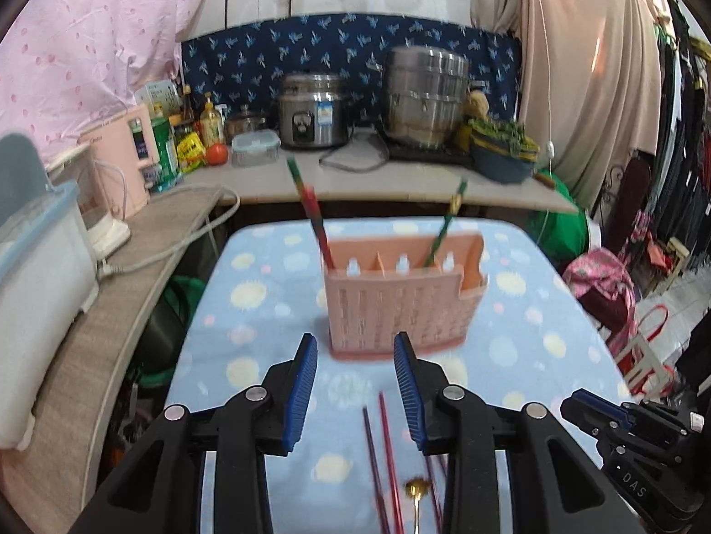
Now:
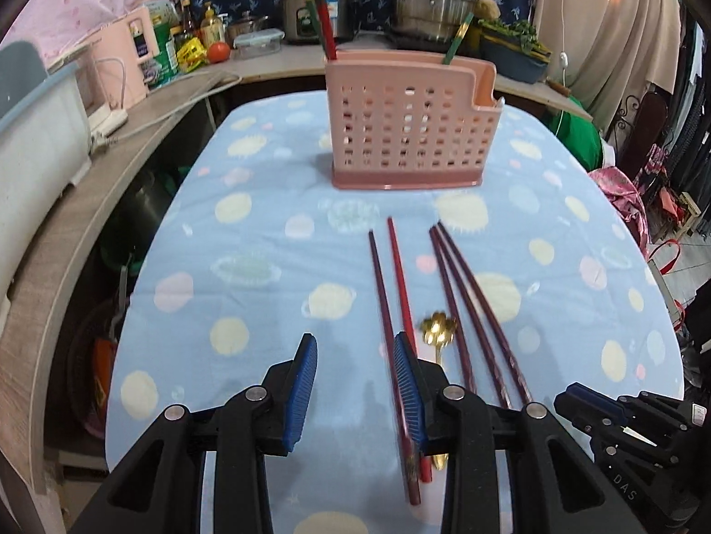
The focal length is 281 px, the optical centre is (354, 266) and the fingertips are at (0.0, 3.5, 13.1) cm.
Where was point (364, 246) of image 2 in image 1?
[358, 421]
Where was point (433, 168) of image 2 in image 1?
[422, 339]
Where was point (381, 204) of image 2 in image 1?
[373, 379]
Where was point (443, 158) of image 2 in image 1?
[430, 332]
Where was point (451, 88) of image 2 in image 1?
[439, 284]
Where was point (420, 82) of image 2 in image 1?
[410, 285]
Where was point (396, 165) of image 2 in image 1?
[387, 344]
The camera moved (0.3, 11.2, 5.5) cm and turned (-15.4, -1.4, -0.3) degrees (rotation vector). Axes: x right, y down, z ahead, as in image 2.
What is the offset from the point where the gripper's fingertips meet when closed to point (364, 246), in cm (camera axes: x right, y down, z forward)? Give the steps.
Match in image 1: (358, 421)
Lens distortion: too large to triangulate
Estimated depth ≈ 26.4 cm
Right of the camera = (x - centre x) × depth / focal length = (364 - 354) × 26.4 / 281 = 0.9 cm
Down from the camera = (y - centre y) × depth / focal length = (246 - 266) × 26.4 / 281 = -1.9 cm
Offset = (right, down, depth) - fingertips = (0.9, -1.9, 26.4) - (0.0, 3.5, 13.1) = (0.9, -5.4, 13.3) cm
Would closing now pinch that exact spot? no
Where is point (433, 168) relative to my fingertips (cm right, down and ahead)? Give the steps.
Match in image 1: (422, 339)
Lens distortion: too large to triangulate
Estimated depth ≈ 29.0 cm
Right of the camera ≈ 8.8 cm
Down from the camera ≈ -10.9 cm
Offset = (right, down, depth) - fingertips = (8.8, -10.9, 29.0) - (0.0, 3.5, 13.1) = (8.8, -14.4, 15.9) cm
Would closing now pinch that exact spot? no
